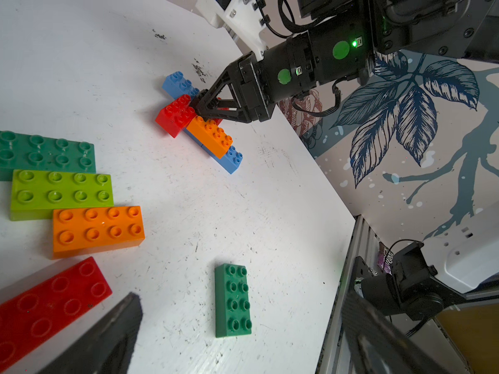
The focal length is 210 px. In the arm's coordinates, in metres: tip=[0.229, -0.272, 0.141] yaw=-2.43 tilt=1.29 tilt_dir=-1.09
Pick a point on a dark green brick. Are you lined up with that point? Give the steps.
Dark green brick: at (233, 316)
Going straight down, the gripper lands at: (141, 339)
Gap right in the picture ≈ 0.079 m
Gap up in the picture ≈ 0.023 m
Picture right, in the arm's axes = (cos(yaw), sin(yaw)) = (cos(-2.43), sin(-2.43)) = (-0.757, -0.653)
Picture up, in the arm's axes = (-sin(yaw), cos(yaw)) = (0.653, -0.757)
Move = gap right × picture right + gap up × picture up = 0.079 × (-0.757, -0.653) + 0.023 × (0.653, -0.757) = (-0.045, -0.069) m
New position = tip + move = (0.229, -0.272) + (-0.045, -0.069) = (0.184, -0.341) m
Distance to move = √((-0.045)² + (-0.069)²) = 0.082 m
Lined up (within 0.02 m)? 0.082 ≥ 0.02, so no
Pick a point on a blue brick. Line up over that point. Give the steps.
Blue brick: at (177, 86)
Going straight down, the gripper lands at: (141, 339)
Gap right in the picture ≈ -0.052 m (measured in the arm's xy plane; from this camera angle, the point appears right of the landing spot)
Gap up in the picture ≈ 0.283 m
Picture right, in the arm's axes = (cos(yaw), sin(yaw)) = (cos(-2.43), sin(-2.43)) = (-0.757, -0.653)
Picture up, in the arm's axes = (-sin(yaw), cos(yaw)) = (0.653, -0.757)
Move = gap right × picture right + gap up × picture up = -0.052 × (-0.757, -0.653) + 0.283 × (0.653, -0.757) = (0.224, -0.180) m
New position = tip + move = (0.229, -0.272) + (0.224, -0.180) = (0.453, -0.452) m
Distance to move = √(0.224² + (-0.180)²) = 0.287 m
Lined up to begin with (within 0.02 m)? 0.287 ≥ 0.02, so no
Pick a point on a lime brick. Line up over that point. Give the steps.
Lime brick: at (44, 191)
Going straight down, the gripper lands at: (141, 339)
Gap right in the picture ≈ -0.107 m
Gap up in the picture ≈ 0.076 m
Picture right, in the arm's axes = (cos(yaw), sin(yaw)) = (cos(-2.43), sin(-2.43)) = (-0.757, -0.653)
Picture up, in the arm's axes = (-sin(yaw), cos(yaw)) = (0.653, -0.757)
Move = gap right × picture right + gap up × picture up = -0.107 × (-0.757, -0.653) + 0.076 × (0.653, -0.757) = (0.131, 0.012) m
New position = tip + move = (0.229, -0.272) + (0.131, 0.012) = (0.360, -0.260) m
Distance to move = √(0.131² + 0.012²) = 0.132 m
Lined up to begin with (within 0.02 m)? 0.132 ≥ 0.02, so no
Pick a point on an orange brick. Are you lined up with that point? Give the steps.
Orange brick: at (89, 230)
Going straight down, the gripper lands at: (141, 339)
Gap right in the picture ≈ -0.067 m
Gap up in the picture ≈ 0.058 m
Picture right, in the arm's axes = (cos(yaw), sin(yaw)) = (cos(-2.43), sin(-2.43)) = (-0.757, -0.653)
Picture up, in the arm's axes = (-sin(yaw), cos(yaw)) = (0.653, -0.757)
Move = gap right × picture right + gap up × picture up = -0.067 × (-0.757, -0.653) + 0.058 × (0.653, -0.757) = (0.089, 0.000) m
New position = tip + move = (0.229, -0.272) + (0.089, 0.000) = (0.318, -0.272) m
Distance to move = √(0.089² + 0.000²) = 0.089 m
Lined up (within 0.02 m)? 0.089 ≥ 0.02, so no
